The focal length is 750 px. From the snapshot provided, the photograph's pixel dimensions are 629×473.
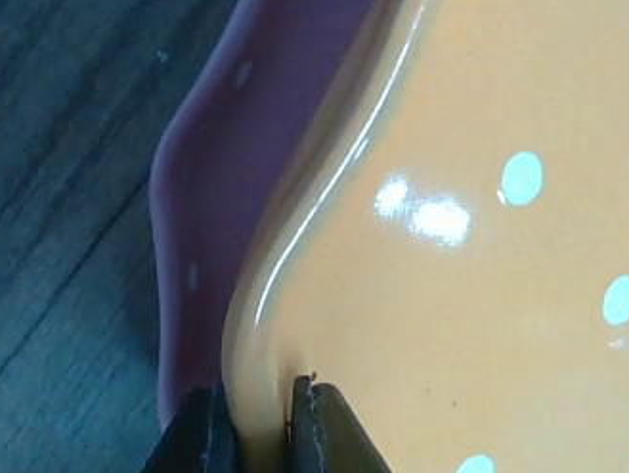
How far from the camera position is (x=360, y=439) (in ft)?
0.257

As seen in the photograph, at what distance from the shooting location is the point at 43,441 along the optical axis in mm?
162

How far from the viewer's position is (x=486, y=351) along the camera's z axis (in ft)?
0.370

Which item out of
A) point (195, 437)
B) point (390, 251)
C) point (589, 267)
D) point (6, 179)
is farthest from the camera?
point (6, 179)

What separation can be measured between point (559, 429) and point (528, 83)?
56mm

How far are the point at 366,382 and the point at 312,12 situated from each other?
0.278 feet

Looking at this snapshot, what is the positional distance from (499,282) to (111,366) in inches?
3.57

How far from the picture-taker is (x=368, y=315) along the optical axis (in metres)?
0.100

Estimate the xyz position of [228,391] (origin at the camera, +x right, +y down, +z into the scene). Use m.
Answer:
(-0.009, 0.015, 0.077)

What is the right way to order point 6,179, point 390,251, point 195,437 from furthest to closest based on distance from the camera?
point 6,179 > point 390,251 > point 195,437

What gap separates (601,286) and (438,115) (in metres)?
0.044

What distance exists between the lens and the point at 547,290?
4.57 inches

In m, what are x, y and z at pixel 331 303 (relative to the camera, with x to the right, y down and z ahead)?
(0.002, 0.008, 0.095)

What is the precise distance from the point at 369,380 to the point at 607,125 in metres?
0.052

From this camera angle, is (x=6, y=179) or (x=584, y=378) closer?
(x=584, y=378)

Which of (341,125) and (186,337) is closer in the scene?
(341,125)

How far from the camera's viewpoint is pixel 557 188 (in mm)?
112

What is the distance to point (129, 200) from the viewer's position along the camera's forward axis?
15.9cm

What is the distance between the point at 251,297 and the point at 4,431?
107mm

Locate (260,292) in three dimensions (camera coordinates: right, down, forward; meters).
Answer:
(-0.005, 0.005, 0.077)

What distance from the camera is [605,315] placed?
124 mm

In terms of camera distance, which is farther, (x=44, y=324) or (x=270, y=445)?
(x=44, y=324)

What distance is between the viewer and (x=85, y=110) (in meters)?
0.154
